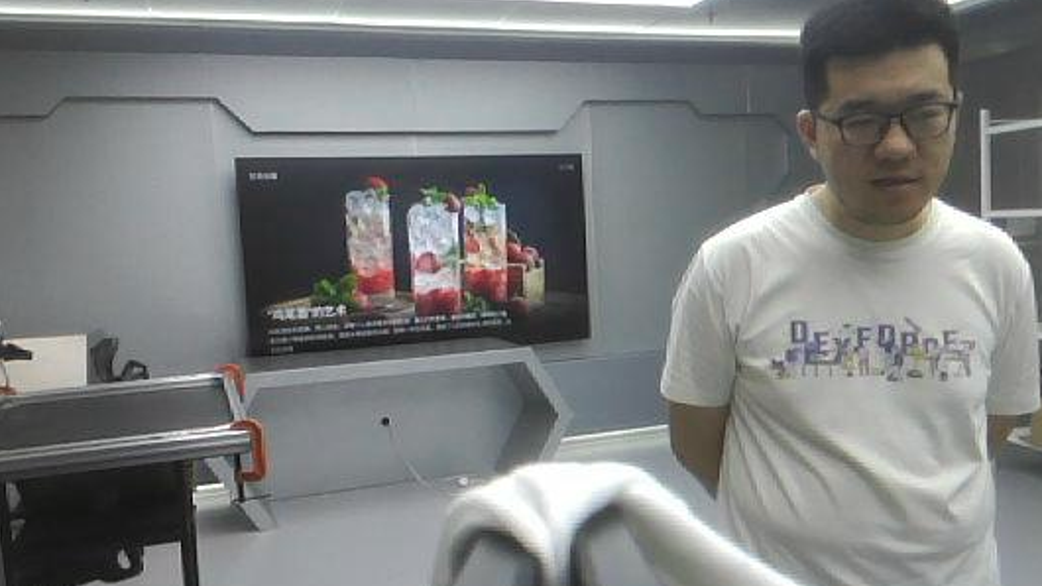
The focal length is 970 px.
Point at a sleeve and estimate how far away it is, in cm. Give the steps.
Pixel: (698, 378)
Opposite edges: (693, 403), (713, 279)
Apparent span = √((713 − 693)² + (403 − 279)²) = 126 px
Actual span ≈ 16.5 cm
Distance from the camera = focal length × actual span ÷ apparent span = 970 × 16.5 ÷ 126 = 127.0 cm
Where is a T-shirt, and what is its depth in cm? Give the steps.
Pixel: (864, 358)
Opposite edges: (667, 397), (986, 445)
Apparent span = √((986 − 667)² + (445 − 397)²) = 323 px
Actual span ≈ 38.6 cm
Distance from the camera = focal length × actual span ÷ apparent span = 970 × 38.6 ÷ 323 = 115.9 cm
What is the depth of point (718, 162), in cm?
529.2
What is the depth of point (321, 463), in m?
4.66
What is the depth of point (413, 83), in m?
4.67
